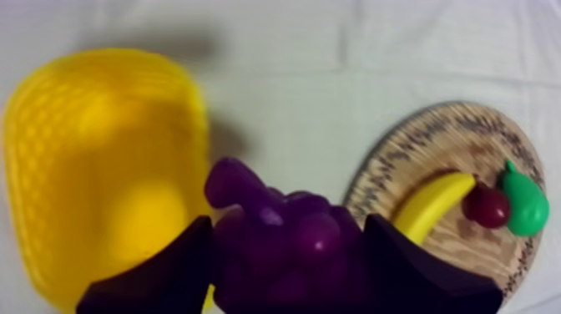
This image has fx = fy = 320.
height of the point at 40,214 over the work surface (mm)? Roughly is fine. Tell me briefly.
Its height is 78 millimeters.
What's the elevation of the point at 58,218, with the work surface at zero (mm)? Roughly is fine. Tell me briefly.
It's 55 millimeters up.
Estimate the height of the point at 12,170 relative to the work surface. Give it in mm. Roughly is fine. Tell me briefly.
Its height is 111 millimeters.
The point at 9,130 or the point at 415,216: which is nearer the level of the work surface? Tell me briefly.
It's the point at 415,216.
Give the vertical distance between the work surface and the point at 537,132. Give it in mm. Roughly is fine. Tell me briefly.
Its height is 0 millimeters.
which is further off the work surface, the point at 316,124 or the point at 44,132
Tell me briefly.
The point at 44,132 is higher.
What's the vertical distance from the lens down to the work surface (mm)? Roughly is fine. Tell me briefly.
It's 334 millimeters up.
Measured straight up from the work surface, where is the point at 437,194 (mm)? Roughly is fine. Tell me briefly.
It's 33 millimeters up.
